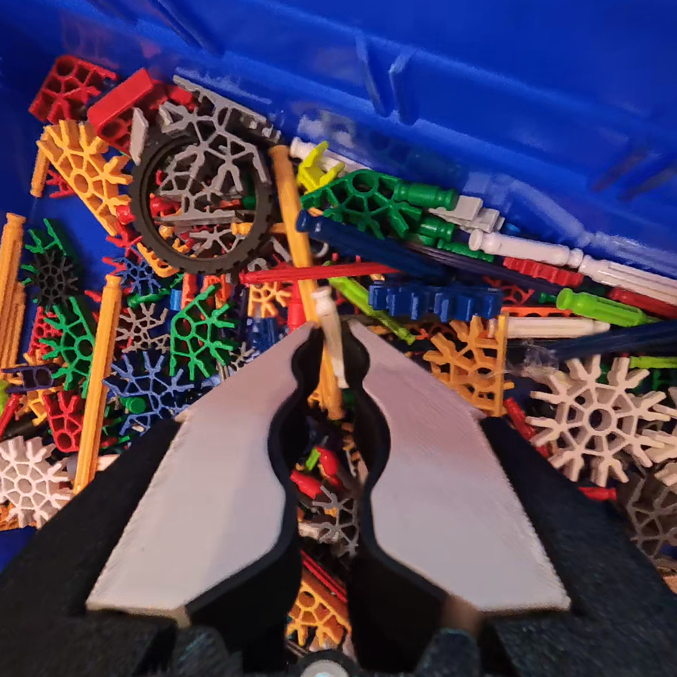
the surface at column 445, row 131 depth value	11 centimeters
nearer item, the surface at column 221, row 264 vs the surface at column 168, row 59	The surface at column 168, row 59
spatial distance the surface at column 445, row 131 to the surface at column 371, row 141	3 centimeters
